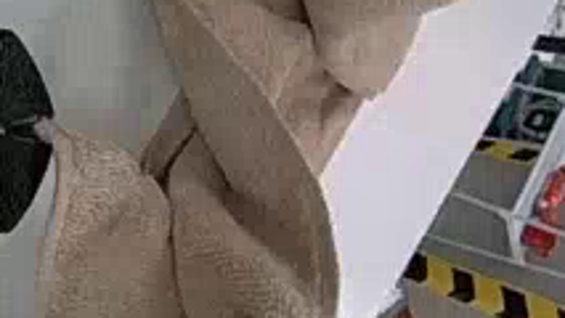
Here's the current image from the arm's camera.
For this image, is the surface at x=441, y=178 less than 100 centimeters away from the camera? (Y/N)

Y

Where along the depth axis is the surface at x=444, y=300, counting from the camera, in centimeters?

about 234.4 centimeters

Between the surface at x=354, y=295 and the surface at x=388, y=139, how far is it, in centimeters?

about 12.9 centimeters

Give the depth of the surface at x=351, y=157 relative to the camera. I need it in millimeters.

about 426 millimeters

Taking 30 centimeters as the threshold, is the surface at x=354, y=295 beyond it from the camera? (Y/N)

Y

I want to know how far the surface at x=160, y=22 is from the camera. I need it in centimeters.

about 26.1 centimeters

